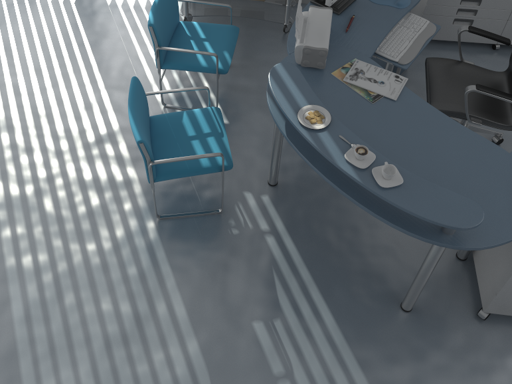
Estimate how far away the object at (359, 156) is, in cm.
265.3
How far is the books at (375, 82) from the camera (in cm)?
320.4
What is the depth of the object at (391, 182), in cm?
258.0
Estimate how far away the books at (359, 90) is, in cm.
320.3
